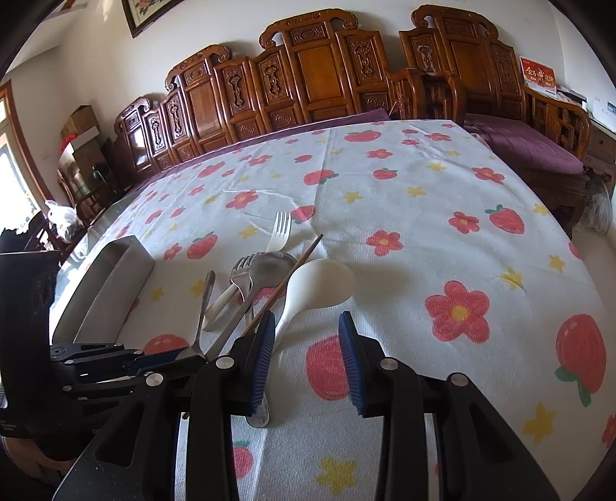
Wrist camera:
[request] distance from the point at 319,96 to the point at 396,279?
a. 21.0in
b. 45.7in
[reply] b. 45.7in
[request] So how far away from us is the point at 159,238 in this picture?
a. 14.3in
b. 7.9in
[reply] a. 14.3in
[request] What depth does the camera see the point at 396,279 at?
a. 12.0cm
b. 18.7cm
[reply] b. 18.7cm
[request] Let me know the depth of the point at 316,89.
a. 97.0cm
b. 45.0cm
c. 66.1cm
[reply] a. 97.0cm
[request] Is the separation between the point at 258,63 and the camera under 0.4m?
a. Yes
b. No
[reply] b. No
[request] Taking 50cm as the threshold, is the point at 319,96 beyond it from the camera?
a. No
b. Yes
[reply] b. Yes
